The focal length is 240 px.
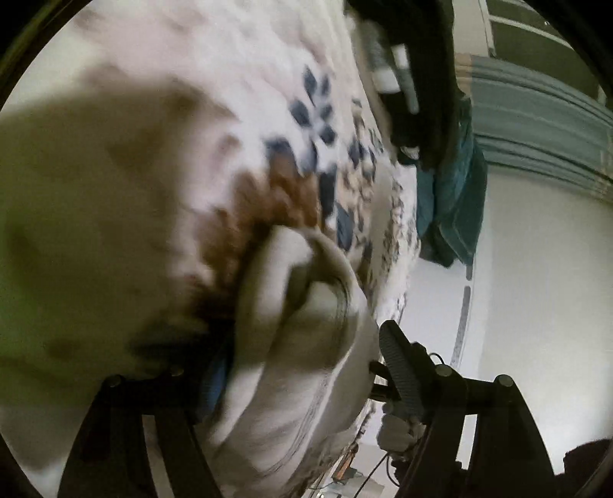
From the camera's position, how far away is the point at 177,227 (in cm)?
9.3

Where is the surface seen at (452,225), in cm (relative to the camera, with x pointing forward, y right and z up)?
(80.9, 57.5, 13.4)

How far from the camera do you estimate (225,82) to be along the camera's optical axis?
0.309 feet

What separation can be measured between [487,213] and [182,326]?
5.414 feet

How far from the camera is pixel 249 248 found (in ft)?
0.443

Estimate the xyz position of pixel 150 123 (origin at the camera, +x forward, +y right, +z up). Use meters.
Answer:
(0.070, -0.066, 0.057)

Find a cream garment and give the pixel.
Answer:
(306, 344)

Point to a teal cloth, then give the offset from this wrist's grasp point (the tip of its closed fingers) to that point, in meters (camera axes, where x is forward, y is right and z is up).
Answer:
[448, 207], offset (0.642, 0.534, 0.233)

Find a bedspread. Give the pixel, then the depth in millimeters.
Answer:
(290, 77), 135 millimeters

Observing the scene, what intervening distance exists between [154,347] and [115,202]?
6.9 cm

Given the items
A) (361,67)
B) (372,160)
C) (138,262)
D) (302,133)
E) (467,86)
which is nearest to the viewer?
(138,262)

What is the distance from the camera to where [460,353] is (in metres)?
0.935

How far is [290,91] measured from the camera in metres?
0.139

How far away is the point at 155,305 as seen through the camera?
0.294 feet

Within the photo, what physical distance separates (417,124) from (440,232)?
0.729 m

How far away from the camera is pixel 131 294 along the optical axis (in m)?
0.079

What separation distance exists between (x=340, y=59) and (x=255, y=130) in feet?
0.573

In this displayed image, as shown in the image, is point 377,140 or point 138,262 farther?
point 377,140

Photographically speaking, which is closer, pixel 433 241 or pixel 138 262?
pixel 138 262

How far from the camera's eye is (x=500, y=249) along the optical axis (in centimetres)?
105.4
